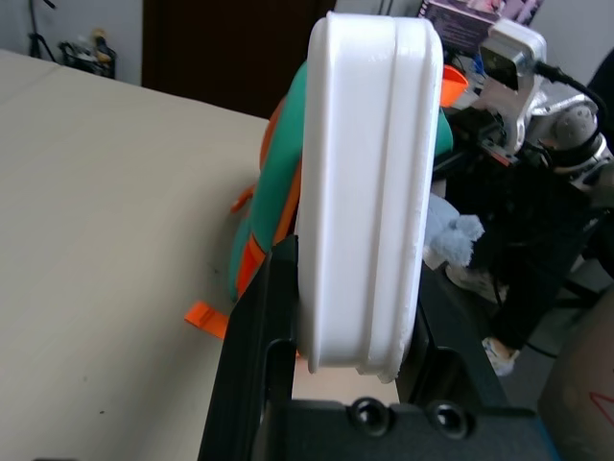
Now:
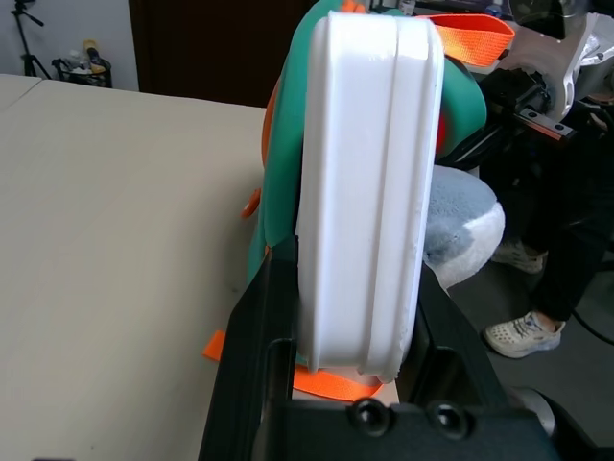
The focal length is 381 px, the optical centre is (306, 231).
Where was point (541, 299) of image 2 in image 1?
[499, 326]
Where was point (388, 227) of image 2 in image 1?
moved
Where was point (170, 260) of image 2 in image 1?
[163, 241]
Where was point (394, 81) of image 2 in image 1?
moved
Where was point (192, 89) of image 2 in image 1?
[193, 89]
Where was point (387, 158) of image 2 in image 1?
moved
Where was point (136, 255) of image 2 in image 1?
[133, 233]
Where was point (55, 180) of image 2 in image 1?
[63, 157]
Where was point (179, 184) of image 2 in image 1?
[178, 176]
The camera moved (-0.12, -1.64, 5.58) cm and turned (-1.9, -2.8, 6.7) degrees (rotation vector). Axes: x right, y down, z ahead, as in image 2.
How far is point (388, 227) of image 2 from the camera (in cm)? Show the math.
Match in image 1: it moved, so can't triangulate
Depth by eye ≈ 8.3 cm
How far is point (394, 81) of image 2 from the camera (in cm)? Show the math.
Match in image 1: it moved, so can't triangulate
Depth by eye ≈ 7.5 cm
